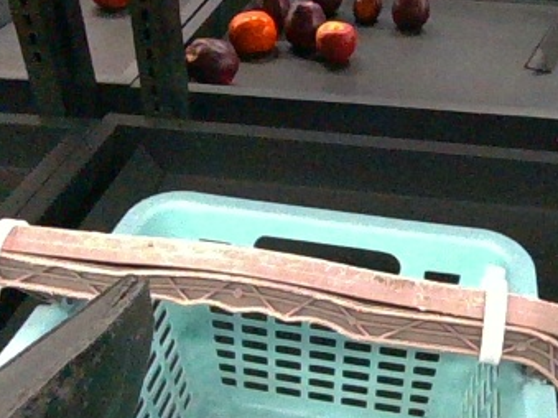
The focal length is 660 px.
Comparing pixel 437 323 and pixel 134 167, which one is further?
pixel 134 167

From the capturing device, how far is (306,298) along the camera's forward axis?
252 mm

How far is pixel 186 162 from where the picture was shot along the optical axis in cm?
83.9

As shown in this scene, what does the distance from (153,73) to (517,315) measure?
0.65 m

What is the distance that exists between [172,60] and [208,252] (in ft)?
1.89

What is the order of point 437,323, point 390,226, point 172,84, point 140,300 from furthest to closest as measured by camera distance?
point 172,84 → point 390,226 → point 437,323 → point 140,300

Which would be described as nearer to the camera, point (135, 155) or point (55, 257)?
point (55, 257)

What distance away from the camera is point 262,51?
3.884 feet

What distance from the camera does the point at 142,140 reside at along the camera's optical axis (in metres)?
0.84

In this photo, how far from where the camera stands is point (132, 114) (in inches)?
36.73

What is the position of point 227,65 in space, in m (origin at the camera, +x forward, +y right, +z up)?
(1.025, -0.078, 0.224)

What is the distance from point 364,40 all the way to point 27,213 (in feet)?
2.58

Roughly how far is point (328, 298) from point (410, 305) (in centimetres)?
3.1

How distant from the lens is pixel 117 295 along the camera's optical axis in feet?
0.32

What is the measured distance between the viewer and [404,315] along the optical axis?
24.3cm

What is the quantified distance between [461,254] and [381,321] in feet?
0.70

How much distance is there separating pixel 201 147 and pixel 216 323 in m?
0.34

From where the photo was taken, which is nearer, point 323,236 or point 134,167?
point 323,236

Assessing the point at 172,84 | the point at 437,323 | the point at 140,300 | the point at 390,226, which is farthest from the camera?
the point at 172,84

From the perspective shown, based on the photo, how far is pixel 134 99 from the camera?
92.0cm

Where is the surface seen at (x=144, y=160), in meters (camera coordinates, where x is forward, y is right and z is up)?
(0.836, -0.165, 0.061)

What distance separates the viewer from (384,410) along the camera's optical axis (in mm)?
527

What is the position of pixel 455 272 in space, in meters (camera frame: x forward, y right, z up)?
(0.453, 0.123, -0.044)
